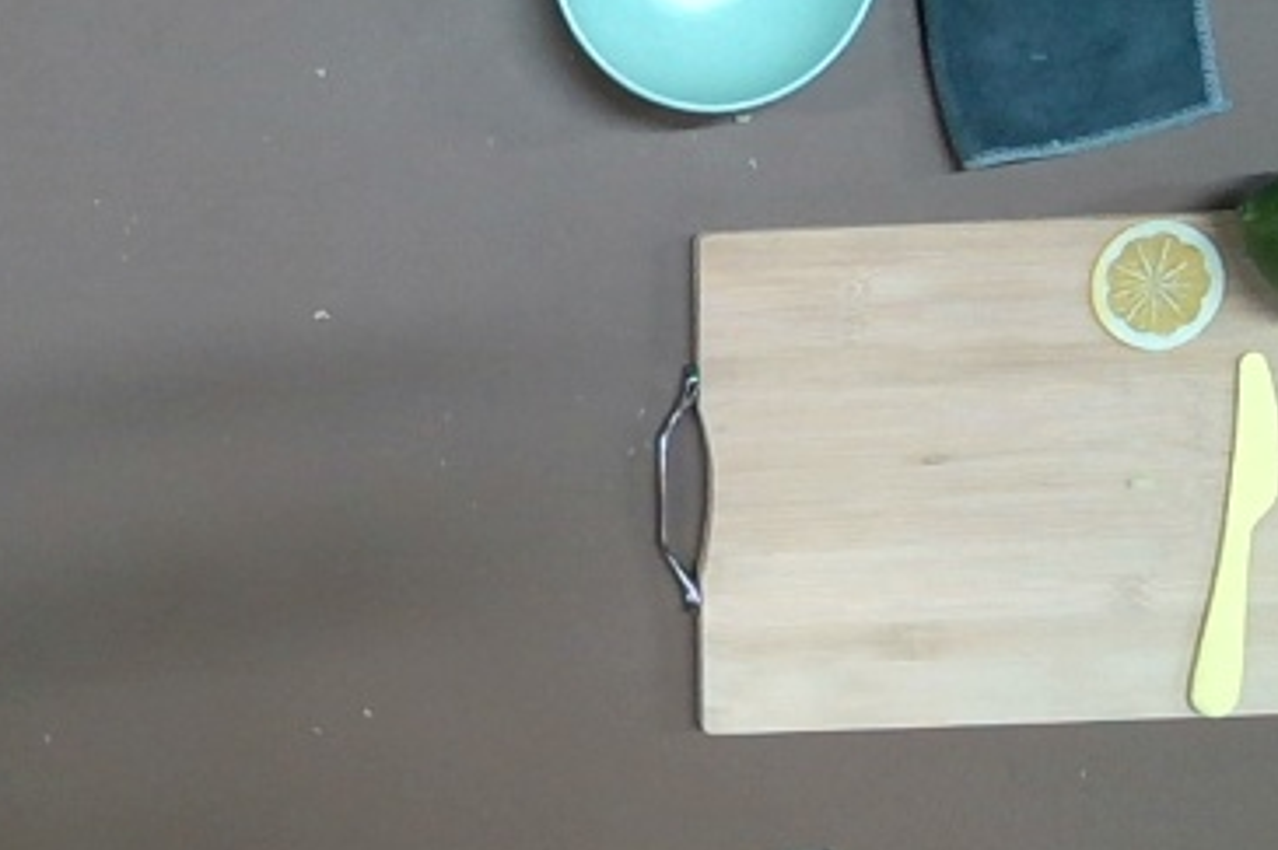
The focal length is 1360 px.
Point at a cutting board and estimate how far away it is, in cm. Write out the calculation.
Pixel: (968, 487)
Opposite edges: (1052, 222), (1069, 719)
Span in the image = sqrt((1069 - 1052)^2 + (719 - 222)^2) = 497 px
Actual span ≈ 23.5 cm
Distance = focal length * actual span / span in the image = 1360 * 23.5 / 497 = 64.3 cm
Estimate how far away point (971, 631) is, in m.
0.63
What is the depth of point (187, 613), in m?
0.64
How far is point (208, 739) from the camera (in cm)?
65.3
